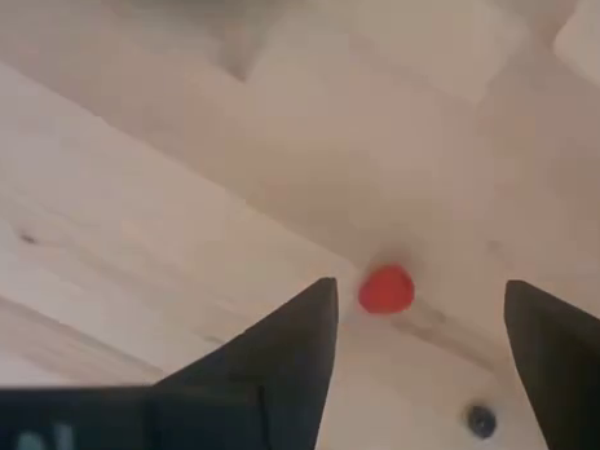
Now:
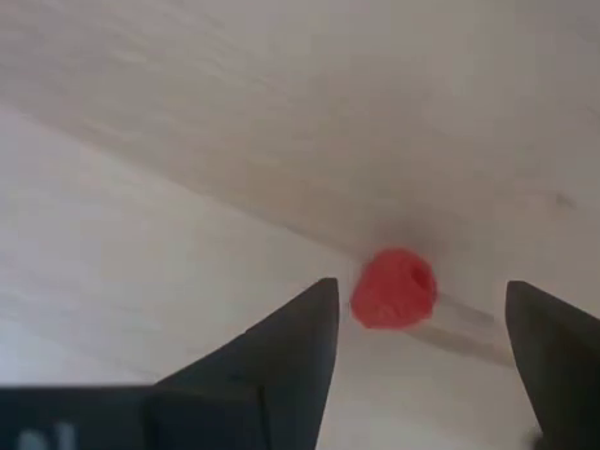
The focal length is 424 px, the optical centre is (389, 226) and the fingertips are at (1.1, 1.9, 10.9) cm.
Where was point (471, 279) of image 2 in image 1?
[437, 288]
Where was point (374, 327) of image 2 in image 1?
[372, 312]
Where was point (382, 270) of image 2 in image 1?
[382, 276]
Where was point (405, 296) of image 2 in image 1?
[395, 293]
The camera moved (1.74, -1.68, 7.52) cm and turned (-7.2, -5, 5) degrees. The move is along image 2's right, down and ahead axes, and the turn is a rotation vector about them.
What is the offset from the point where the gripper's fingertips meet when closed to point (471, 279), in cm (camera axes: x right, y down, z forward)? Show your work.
Same point in image 1: (437, 288)
Lens distortion: small
Corrected for the turn = (437, 288) rotated by (7.2, 5, -5) degrees = (477, 229)
Disparity in y = 229 − 279 = -50 px
Pixels from centre = 229 − 226 = 3 px
Depth = (focal length × move down − pixels from centre × move ahead) ÷ disparity = (424 × (-1.68) − 3 × 7.52) ÷ (-50) = (-712.32 − 22.56) ÷ (-50) = -734.88 ÷ (-50) = 14.7 cm
Right of the camera = (x − centre x) × depth ÷ focal length = (471 − 389) × 14.7 ÷ 424 = 2.8 cm
Down from the camera = (y − centre y) × depth ÷ focal length = (279 − 226) × 14.7 ÷ 424 = 1.8 cm
Offset = (right, down, depth) − fingertips = (2.8, 1.8, 14.7) − (1.1, 1.9, 10.9) = (1.7, -0.1, 3.8) cm
Between the fingers? no
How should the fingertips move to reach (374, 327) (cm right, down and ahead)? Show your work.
Same point in image 1: (372, 312)
Lens distortion: small
Corrected for the turn = (372, 312) rotated by (7.2, 5, -5) degrees = (414, 257)
Disparity in y = 257 − 327 = -70 px
Pixels from centre = 257 − 226 = 31 px
Depth = (focal length × move down − pixels from centre × move ahead) ÷ disparity = (424 × (-1.68) − 31 × 7.52) ÷ (-70) = (-712.32 − 233.12) ÷ (-70) = -945.44 ÷ (-70) = 13.5 cm
Right of the camera = (x − centre x) × depth ÷ focal length = (374 − 389) × 13.5 ÷ 424 = -0.5 cm
Down from the camera = (y − centre y) × depth ÷ focal length = (327 − 226) × 13.5 ÷ 424 = 3.2 cm
Offset = (right, down, depth) − fingertips = (-0.5, 3.2, 13.5) − (1.1, 1.9, 10.9) = (-1.6, 1.3, 2.6) cm
Between the fingers? no
